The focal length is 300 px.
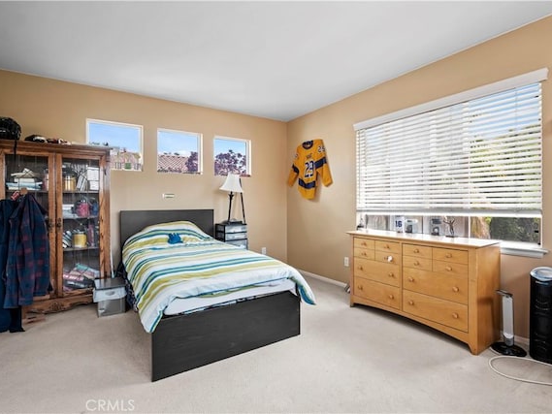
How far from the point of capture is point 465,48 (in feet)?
9.02

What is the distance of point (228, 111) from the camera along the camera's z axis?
15.9ft

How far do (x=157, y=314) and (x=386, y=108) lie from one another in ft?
10.7

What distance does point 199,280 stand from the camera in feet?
7.42

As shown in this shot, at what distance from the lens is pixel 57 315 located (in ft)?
10.7

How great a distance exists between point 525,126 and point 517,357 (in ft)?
6.09

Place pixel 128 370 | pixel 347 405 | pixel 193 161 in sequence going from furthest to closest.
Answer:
pixel 193 161, pixel 128 370, pixel 347 405

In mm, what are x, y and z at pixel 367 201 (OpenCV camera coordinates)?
(1214, -77, 3872)

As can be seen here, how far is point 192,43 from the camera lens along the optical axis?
276 cm

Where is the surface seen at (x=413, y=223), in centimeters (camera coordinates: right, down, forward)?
(150, 18, 316)

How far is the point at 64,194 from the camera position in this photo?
3467 mm

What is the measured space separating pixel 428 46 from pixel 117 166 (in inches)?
153

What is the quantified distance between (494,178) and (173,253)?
3186 millimetres

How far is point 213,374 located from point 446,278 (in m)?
2.02

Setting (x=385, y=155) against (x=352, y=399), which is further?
(x=385, y=155)

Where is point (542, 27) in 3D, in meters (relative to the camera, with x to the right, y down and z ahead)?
(2.14, -1.44, 2.28)

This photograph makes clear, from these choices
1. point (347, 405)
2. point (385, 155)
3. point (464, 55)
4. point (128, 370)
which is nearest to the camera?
point (347, 405)

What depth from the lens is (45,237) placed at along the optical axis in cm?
308

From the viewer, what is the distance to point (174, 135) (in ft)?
14.6

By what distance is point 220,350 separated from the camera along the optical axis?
2297 millimetres

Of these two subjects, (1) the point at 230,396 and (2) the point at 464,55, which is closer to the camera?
(1) the point at 230,396

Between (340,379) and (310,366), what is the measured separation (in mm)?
250

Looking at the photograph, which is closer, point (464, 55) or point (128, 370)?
point (128, 370)
